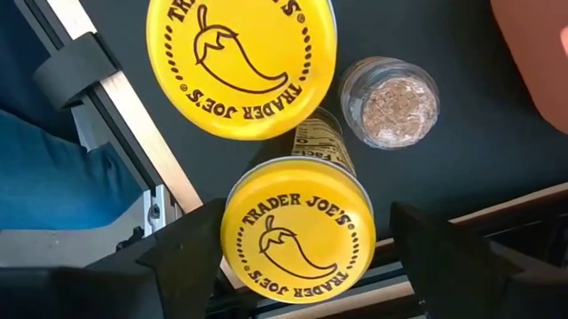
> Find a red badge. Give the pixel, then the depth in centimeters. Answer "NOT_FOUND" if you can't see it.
NOT_FOUND
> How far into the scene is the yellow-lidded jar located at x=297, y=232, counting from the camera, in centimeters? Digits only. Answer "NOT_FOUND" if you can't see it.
8.6
